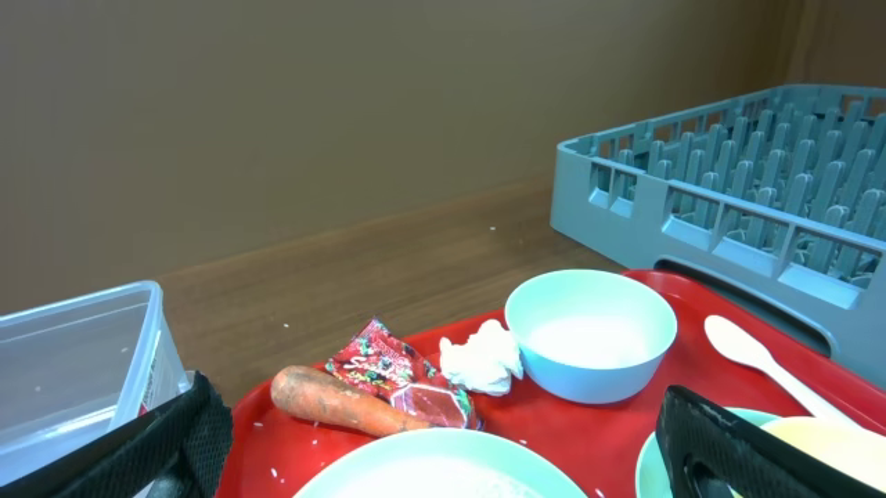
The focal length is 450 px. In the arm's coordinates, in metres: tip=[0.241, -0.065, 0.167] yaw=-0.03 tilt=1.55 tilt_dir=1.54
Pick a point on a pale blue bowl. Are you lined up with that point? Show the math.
Pale blue bowl: pixel (595, 296)
Going straight down, the gripper lands: below the image
Gap right in the image ≈ 0.115 m
Gap up in the image ≈ 0.245 m
Image right, in the arm's axes = (cos(yaw), sin(yaw)) = (cos(-0.03), sin(-0.03)) = (1.000, -0.030)
Image up, in the arm's axes = (-sin(yaw), cos(yaw)) = (0.030, 1.000)
Move = gap right × image right + gap up × image up = 0.115 × (1.000, -0.030) + 0.245 × (0.030, 1.000) = (0.122, 0.242) m
Target = tip + move = (0.241, -0.065) + (0.122, 0.242) = (0.363, 0.177) m
Length of the move = √(0.122² + 0.242²) = 0.271 m
Lined up (within 0.02 m)? 0.271 ≥ 0.02, so no
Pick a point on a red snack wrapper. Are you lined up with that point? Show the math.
Red snack wrapper: pixel (380, 365)
Going straight down, the gripper lands: below the image
Gap right in the image ≈ -0.063 m
Gap up in the image ≈ 0.195 m
Image right, in the arm's axes = (cos(yaw), sin(yaw)) = (cos(-0.03), sin(-0.03)) = (1.000, -0.030)
Image up, in the arm's axes = (-sin(yaw), cos(yaw)) = (0.030, 1.000)
Move = gap right × image right + gap up × image up = -0.063 × (1.000, -0.030) + 0.195 × (0.030, 1.000) = (-0.057, 0.197) m
Target = tip + move = (0.241, -0.065) + (-0.057, 0.197) = (0.184, 0.132) m
Length of the move = √((-0.057)² + 0.197²) = 0.205 m
Lined up (within 0.02 m)? 0.205 ≥ 0.02, so no
